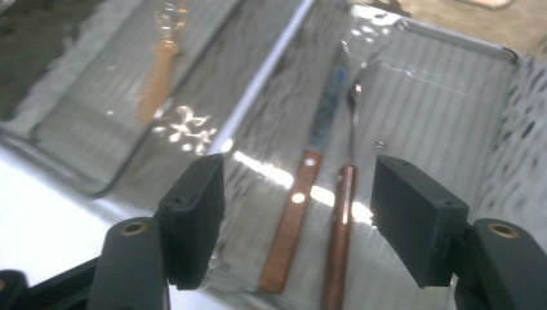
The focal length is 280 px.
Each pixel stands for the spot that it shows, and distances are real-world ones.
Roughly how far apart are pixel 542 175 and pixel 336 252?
0.398 feet

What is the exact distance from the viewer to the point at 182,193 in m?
0.074

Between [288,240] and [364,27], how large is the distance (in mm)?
197

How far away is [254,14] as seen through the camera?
7.71 inches

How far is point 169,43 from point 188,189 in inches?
8.55

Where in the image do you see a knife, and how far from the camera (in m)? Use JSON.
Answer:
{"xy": [288, 238], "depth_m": 0.190}

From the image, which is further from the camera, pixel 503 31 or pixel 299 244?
pixel 503 31

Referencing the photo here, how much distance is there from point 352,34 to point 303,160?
128 mm

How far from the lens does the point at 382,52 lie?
242 millimetres

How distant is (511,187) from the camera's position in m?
0.167

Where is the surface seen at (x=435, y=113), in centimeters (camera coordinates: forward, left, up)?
(21.9, -12.8, 3.3)

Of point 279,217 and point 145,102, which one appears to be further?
point 145,102

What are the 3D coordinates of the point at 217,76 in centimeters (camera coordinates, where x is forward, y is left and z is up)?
(18.6, 3.7, 5.2)

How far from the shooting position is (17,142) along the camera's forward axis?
239mm

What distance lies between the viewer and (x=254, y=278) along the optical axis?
188 millimetres

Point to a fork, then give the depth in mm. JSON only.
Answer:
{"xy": [338, 246], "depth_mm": 188}

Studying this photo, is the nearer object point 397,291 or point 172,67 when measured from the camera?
point 397,291

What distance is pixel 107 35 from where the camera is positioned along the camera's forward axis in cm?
26.6

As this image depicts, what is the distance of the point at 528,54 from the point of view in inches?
8.65
